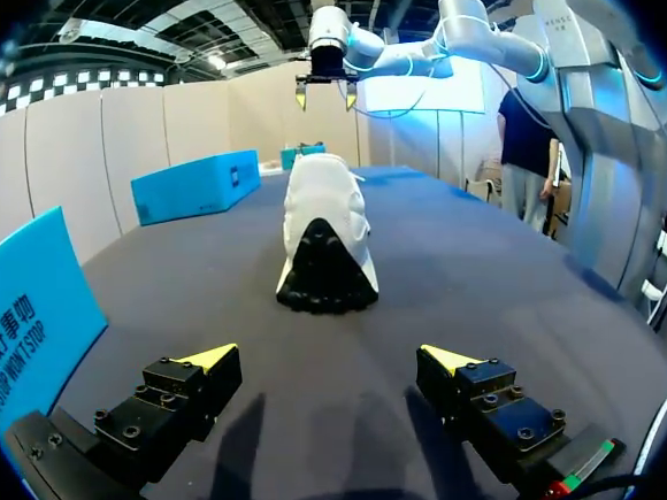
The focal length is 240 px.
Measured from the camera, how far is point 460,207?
1.533 feet

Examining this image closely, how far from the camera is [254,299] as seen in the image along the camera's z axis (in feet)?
0.73

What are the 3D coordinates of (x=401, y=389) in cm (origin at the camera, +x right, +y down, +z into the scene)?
(4.2, 8.4, 12.6)

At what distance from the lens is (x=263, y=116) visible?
2374mm

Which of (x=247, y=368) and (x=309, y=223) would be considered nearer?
(x=247, y=368)

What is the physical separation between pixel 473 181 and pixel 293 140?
1854 mm

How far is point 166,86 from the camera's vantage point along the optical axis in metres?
1.70

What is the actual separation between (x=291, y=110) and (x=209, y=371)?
271.5 centimetres

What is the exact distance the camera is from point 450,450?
83 mm

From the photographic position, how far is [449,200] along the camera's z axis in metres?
0.52

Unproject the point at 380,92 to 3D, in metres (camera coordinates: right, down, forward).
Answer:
(0.422, -1.423, 1.836)

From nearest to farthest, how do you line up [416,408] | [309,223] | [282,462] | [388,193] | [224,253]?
[282,462] < [416,408] < [309,223] < [224,253] < [388,193]

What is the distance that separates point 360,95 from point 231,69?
3688 millimetres

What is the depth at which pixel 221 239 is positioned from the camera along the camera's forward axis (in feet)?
1.24

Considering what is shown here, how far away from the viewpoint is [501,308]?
0.18m

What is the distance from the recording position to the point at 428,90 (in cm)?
159.2

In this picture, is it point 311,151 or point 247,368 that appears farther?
point 311,151

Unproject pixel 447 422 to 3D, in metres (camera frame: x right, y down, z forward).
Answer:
(0.039, 0.058, 0.061)

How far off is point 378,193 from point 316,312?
0.45 meters

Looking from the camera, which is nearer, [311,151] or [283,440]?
[283,440]

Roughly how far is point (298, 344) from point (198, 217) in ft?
1.62

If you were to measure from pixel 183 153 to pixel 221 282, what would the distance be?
2.68 metres

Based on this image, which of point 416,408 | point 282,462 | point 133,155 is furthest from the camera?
point 133,155
